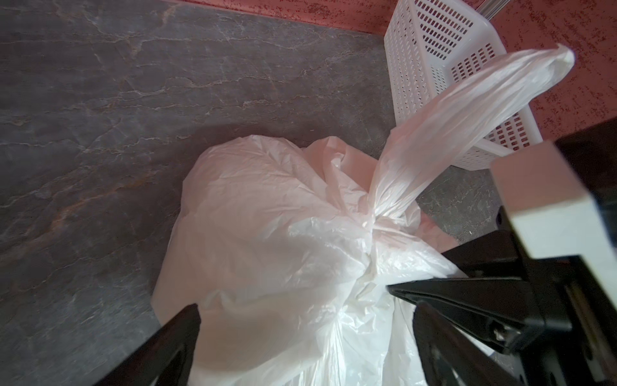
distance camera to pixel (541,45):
20 inches.
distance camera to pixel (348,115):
15 inches.
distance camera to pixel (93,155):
8 inches.
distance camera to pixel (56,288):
7 inches.
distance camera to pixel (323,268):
5 inches.
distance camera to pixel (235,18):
14 inches.
